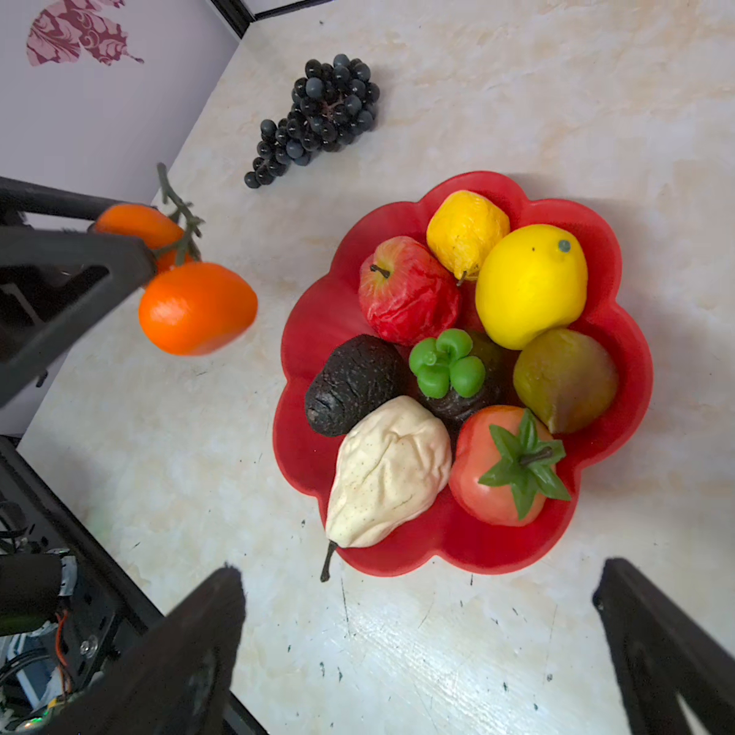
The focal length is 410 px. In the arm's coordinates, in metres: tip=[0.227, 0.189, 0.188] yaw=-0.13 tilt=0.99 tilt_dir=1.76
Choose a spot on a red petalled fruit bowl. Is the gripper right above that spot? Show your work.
Red petalled fruit bowl: at (487, 549)
Going straight down, the gripper lands at: (555, 579)
Offset right in the picture: about -0.026 m
Offset up in the picture: about 0.013 m
Picture right, in the arm's axes = (cos(yaw), sin(yaw)) = (cos(-0.13), sin(-0.13)) = (0.992, -0.130)
Picture up, in the arm's axes = (-sin(yaw), cos(yaw)) = (0.130, 0.992)
Move = offset right * picture right + offset up * picture up = -0.026 * (0.992, -0.130) + 0.013 * (0.130, 0.992) = (-0.024, 0.016) m
New position = tip + move = (0.227, 0.189) + (-0.024, 0.016) = (0.203, 0.205) m
Distance to move = sqrt((-0.024)^2 + 0.016^2) = 0.029 m
Lined up (within 0.02 m)? 0.029 >= 0.02, so no
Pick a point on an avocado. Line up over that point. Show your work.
Avocado: at (365, 373)
Going straight down, the gripper lands at: (555, 579)
Offset right in the picture: about -0.096 m
Offset up in the picture: about 0.111 m
Picture right, in the arm's axes = (cos(yaw), sin(yaw)) = (cos(-0.13), sin(-0.13)) = (0.992, -0.130)
Picture up, in the arm's axes = (-sin(yaw), cos(yaw)) = (0.130, 0.992)
Move = offset right * picture right + offset up * picture up = -0.096 * (0.992, -0.130) + 0.111 * (0.130, 0.992) = (-0.081, 0.123) m
New position = tip + move = (0.227, 0.189) + (-0.081, 0.123) = (0.146, 0.312) m
Distance to move = sqrt((-0.081)^2 + 0.123^2) = 0.147 m
Lined up already (within 0.02 m)? 0.147 >= 0.02, so no
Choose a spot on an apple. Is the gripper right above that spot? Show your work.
Apple: at (410, 297)
Going straight down, the gripper lands at: (555, 579)
Offset right in the picture: about -0.062 m
Offset up in the picture: about 0.155 m
Picture right, in the arm's axes = (cos(yaw), sin(yaw)) = (cos(-0.13), sin(-0.13)) = (0.992, -0.130)
Picture up, in the arm's axes = (-sin(yaw), cos(yaw)) = (0.130, 0.992)
Move = offset right * picture right + offset up * picture up = -0.062 * (0.992, -0.130) + 0.155 * (0.130, 0.992) = (-0.041, 0.162) m
New position = tip + move = (0.227, 0.189) + (-0.041, 0.162) = (0.186, 0.351) m
Distance to move = sqrt((-0.041)^2 + 0.162^2) = 0.167 m
Lined up (within 0.02 m)? 0.167 >= 0.02, so no
